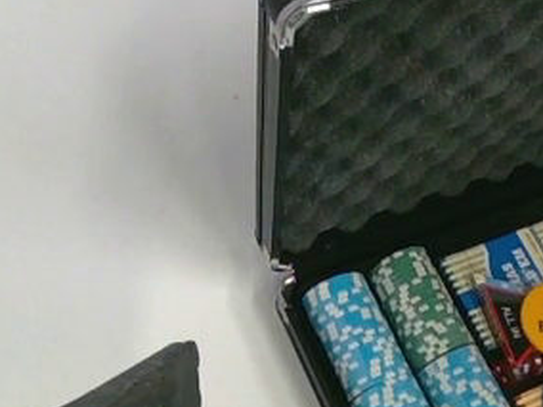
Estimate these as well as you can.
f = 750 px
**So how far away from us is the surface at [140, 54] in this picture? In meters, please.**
The camera is 0.569 meters from the surface at [140, 54].

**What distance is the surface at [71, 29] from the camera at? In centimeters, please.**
The surface at [71, 29] sits about 57.7 centimeters away.

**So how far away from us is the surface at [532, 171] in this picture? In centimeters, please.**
That's 47.7 centimeters.

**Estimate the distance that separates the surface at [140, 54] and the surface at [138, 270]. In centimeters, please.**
Approximately 17.2 centimeters.

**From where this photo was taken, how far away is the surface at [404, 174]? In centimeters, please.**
Approximately 42.6 centimeters.

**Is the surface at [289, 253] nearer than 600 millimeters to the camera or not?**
Yes

